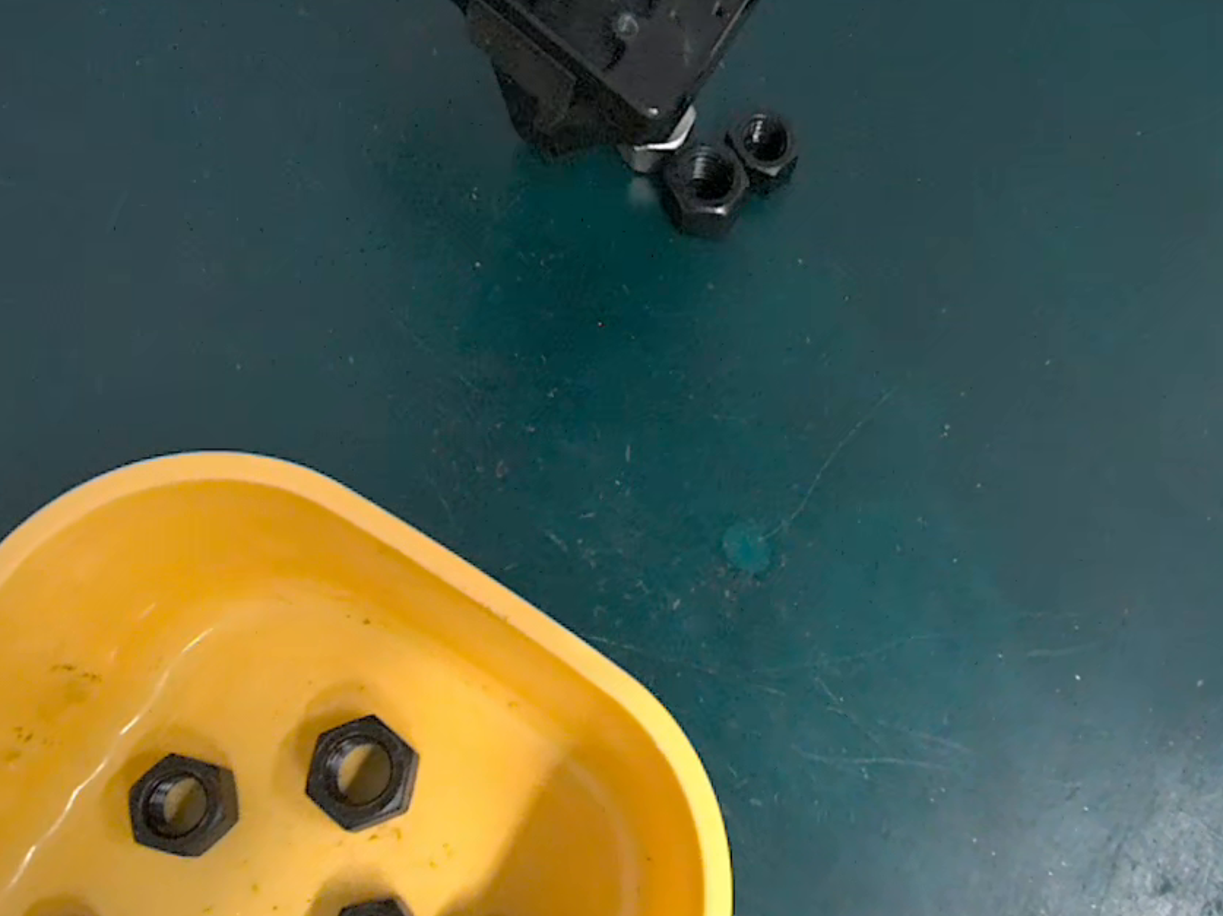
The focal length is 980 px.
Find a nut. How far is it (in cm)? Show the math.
Pixel: (178, 802)
Edge pixels: (131, 792), (237, 819)
Span in the image = √((237 - 131)² + (819 - 792)²) = 109 px
Physical span ≈ 2.6 cm
Depth = focal length · physical span / span in the image = 980 · 2.6 / 109 = 23.4 cm
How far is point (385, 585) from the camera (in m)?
0.229
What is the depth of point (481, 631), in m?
0.218
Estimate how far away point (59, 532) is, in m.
0.193
